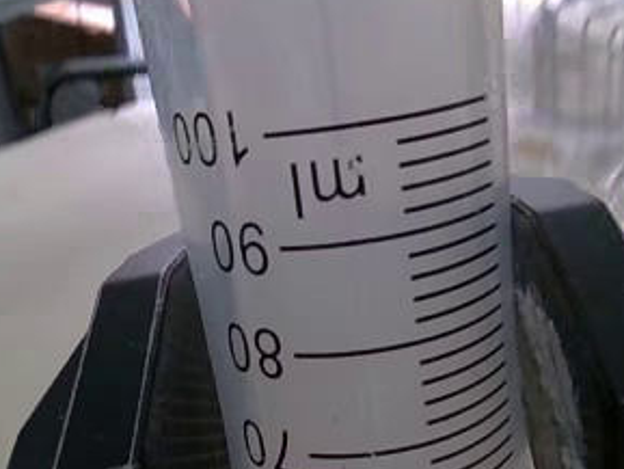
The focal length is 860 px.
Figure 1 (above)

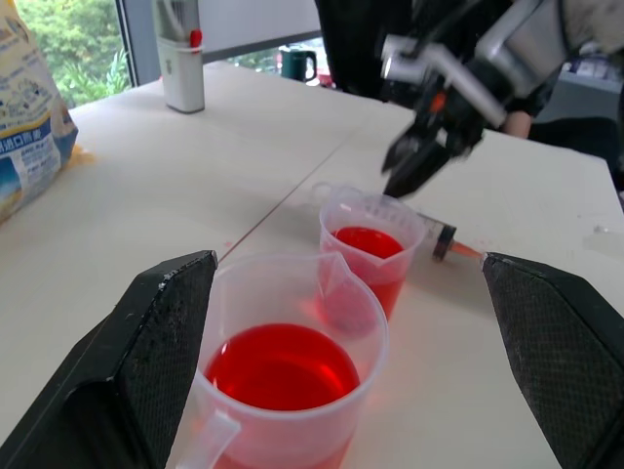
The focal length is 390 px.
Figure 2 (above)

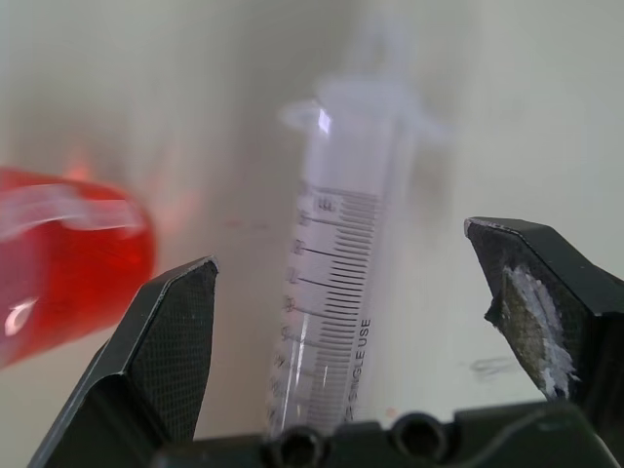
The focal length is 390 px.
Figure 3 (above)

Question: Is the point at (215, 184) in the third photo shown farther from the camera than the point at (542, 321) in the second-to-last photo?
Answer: Yep

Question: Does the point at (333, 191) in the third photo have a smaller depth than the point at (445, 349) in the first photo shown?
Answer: Nope

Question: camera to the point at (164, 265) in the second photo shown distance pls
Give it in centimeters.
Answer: About 8.4 cm

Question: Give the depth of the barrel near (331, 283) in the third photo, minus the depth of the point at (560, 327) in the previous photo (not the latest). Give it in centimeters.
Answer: 2.7 cm

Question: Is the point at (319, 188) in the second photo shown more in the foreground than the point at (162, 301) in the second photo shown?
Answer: Nope

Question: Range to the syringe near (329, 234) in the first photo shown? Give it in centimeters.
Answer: About 7.3 cm

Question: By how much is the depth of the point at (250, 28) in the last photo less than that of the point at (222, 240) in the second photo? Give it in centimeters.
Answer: 22.5 cm

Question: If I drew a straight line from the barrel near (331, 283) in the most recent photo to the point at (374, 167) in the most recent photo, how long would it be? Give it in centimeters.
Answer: About 3.5 cm

